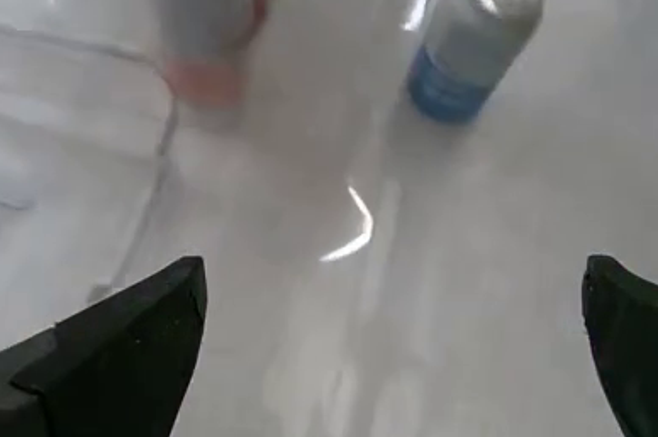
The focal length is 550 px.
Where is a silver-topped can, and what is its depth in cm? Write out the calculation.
Location: (487, 11)
Endpoints: (433, 13), (515, 58)
Span in the image = √((515 − 433)² + (58 − 13)²) = 94 px
Physical span ≈ 6.1 cm
Distance = focal length × physical span ÷ span in the image = 550 × 6.1 ÷ 94 = 35.7 cm
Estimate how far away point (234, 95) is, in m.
0.42
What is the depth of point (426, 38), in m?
0.39
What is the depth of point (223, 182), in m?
0.40
